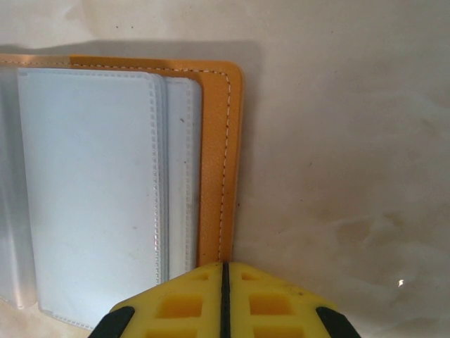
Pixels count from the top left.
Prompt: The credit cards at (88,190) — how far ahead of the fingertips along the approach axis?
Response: About 1.0 centimeters.

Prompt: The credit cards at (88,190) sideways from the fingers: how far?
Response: 4.5 centimeters left or so.

